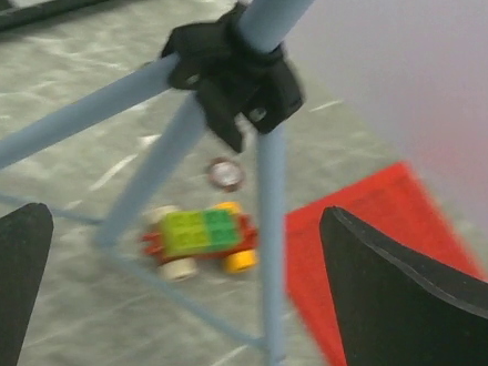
Where does the tripod hub sit, left or right, with respect to the gripper?
[1] right [2] left
Answer: 1
how far forward along the gripper's axis is the tripod hub relative to the finger tips
[1] 10.2 cm [2] 6.9 cm [3] 14.9 cm [4] 21.9 cm
Answer: 2
